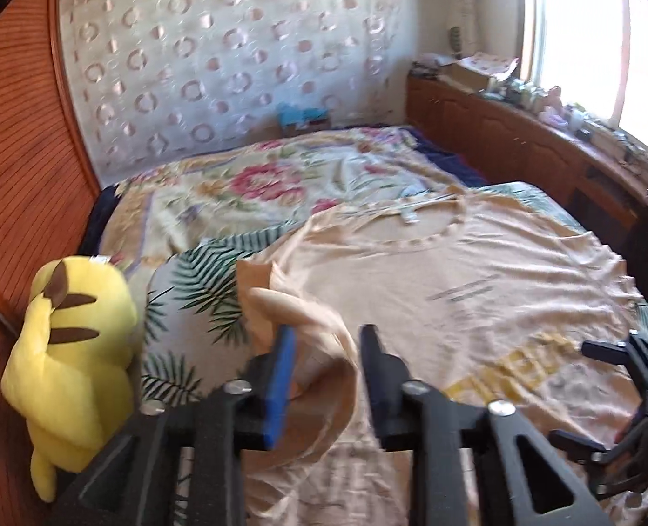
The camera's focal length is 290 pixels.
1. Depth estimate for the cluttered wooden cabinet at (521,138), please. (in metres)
1.162
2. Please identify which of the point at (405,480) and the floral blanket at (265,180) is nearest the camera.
point at (405,480)
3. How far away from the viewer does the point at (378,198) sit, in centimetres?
88.6
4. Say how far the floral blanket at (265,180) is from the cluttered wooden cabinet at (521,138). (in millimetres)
1321
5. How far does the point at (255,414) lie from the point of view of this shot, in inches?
2.7
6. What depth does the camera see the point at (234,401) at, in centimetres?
6.9
